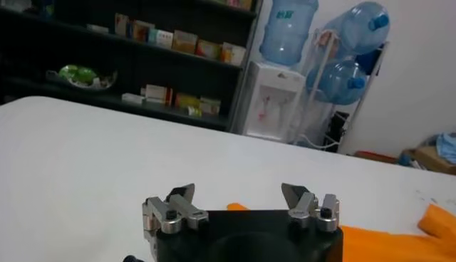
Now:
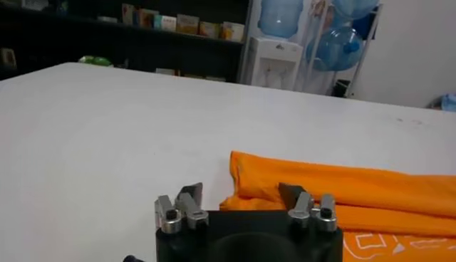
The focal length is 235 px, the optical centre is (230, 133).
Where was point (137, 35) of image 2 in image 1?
[129, 47]
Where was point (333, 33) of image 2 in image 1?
[338, 66]
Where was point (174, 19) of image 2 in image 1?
[171, 35]
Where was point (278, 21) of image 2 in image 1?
[282, 48]
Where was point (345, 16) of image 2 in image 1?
[350, 49]
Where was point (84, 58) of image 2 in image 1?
[67, 67]
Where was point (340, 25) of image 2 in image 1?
[344, 57]
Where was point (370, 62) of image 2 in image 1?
[370, 95]
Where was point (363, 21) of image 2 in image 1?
[368, 57]
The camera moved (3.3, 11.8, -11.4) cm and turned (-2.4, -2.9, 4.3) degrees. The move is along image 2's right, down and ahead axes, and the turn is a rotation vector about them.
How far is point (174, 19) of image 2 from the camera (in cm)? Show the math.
In image 1: (171, 35)
Lens distortion: small
Without the rotation = (171, 35) rotated by (2.4, 2.9, -4.3) degrees = (175, 29)
Parallax in y = 29 - 19 = 10 px
Pixels from centre = 29 - 133 = -104 px
Depth = (focal length · move down - pixels from centre · move ahead) / parallax = (235 · 11.8 - (-104) · (-11.4)) / 10 = (2773 - 1185.6) / 10 = 1587.4 / 10 = 158.7 cm
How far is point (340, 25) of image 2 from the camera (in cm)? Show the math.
In image 1: (344, 57)
Lens distortion: small
Without the rotation = (344, 57) rotated by (2.4, 2.9, -4.3) degrees = (354, 35)
Parallax in x = 354 - 340 = 14 px
Pixels from centre = 354 - 230 = 124 px
Depth = (focal length · move right - pixels from centre · move ahead) / parallax = (235 · 3.3 - 124 · (-11.4)) / 14 = (775.5 - (-1413.6)) / 14 = 2189.1 / 14 = 156.4 cm
